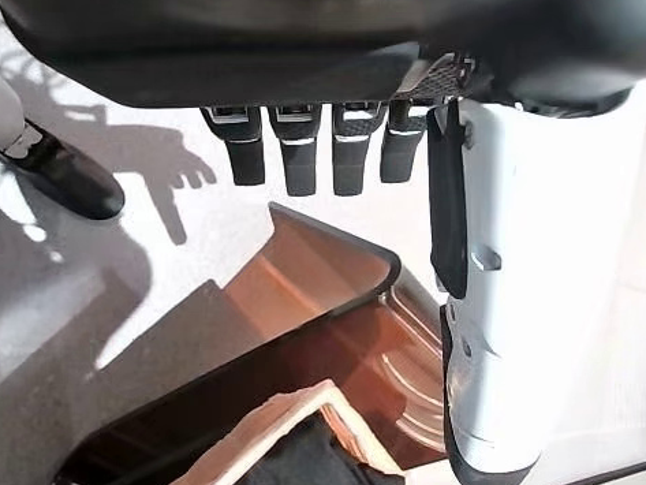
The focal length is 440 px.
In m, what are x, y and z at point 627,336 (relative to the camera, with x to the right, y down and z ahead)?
(0.804, 0.248, 1.191)

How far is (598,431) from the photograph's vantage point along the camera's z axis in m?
1.174

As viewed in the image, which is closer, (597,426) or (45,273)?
(45,273)

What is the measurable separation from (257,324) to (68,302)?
24.2cm

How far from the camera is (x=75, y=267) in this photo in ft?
1.719

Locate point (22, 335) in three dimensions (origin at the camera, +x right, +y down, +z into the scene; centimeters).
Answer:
(-34.1, 10.5, 50.8)

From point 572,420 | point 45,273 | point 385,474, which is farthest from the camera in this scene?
point 572,420

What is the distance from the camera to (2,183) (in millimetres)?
478

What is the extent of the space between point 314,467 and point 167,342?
379 mm

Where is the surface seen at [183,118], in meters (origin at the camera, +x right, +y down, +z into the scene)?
(-0.177, -0.158, 0.556)

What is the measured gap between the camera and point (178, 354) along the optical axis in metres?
0.598

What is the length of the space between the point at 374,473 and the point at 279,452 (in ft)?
0.242

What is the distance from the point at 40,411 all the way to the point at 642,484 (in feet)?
4.658

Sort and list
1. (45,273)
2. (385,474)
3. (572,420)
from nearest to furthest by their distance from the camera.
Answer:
(385,474) < (45,273) < (572,420)

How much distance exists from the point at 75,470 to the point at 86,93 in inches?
17.23

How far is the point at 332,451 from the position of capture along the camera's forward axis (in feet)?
0.898

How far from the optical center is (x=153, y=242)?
1.845ft

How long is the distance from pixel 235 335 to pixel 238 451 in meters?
0.382

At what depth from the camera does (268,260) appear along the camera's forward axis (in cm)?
64.4

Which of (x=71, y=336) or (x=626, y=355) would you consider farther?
(x=626, y=355)

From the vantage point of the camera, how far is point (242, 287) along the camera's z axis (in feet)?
2.063

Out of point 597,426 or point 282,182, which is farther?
point 597,426

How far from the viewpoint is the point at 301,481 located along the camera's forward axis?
10.44 inches
